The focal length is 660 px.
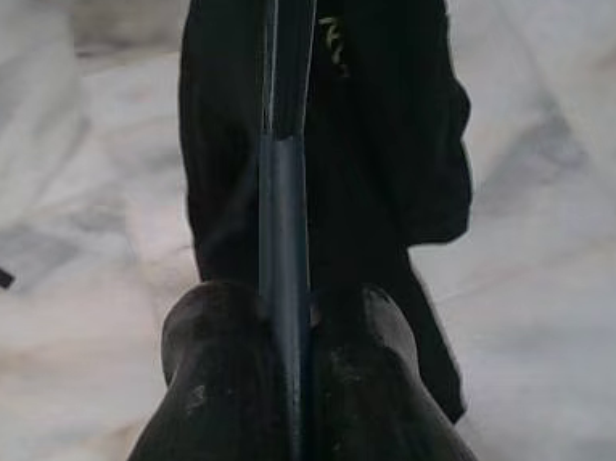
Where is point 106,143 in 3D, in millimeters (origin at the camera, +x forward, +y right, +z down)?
(1005, -313, -135)

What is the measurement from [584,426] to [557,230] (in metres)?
0.250

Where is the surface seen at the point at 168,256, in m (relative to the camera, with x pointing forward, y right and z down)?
(0.915, -0.199, 0.037)

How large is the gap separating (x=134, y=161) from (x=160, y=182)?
0.193 feet

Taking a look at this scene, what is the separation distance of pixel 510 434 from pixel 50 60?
910mm

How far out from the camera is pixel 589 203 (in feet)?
2.922

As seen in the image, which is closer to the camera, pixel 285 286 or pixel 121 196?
pixel 285 286

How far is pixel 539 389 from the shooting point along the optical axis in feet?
2.585

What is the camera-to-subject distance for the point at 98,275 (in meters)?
0.916

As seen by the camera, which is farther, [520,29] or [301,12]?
[520,29]

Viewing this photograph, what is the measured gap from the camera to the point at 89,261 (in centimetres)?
92.6

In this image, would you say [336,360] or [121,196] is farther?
[121,196]

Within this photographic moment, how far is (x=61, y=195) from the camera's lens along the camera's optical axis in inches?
38.47

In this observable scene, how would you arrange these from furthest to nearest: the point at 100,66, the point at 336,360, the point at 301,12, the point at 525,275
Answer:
the point at 100,66
the point at 525,275
the point at 301,12
the point at 336,360

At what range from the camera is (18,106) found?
3.475 feet

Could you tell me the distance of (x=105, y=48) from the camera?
1082 millimetres

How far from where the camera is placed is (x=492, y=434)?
2.525 feet

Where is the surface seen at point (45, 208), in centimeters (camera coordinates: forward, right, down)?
(97.2, -40.2, -3.5)

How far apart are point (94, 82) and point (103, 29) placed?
106 mm

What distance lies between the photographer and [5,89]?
1078 millimetres

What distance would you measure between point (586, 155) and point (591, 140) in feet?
0.074

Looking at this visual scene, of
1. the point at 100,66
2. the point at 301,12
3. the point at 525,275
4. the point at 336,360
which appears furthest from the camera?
the point at 100,66

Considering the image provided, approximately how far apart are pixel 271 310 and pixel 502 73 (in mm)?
957
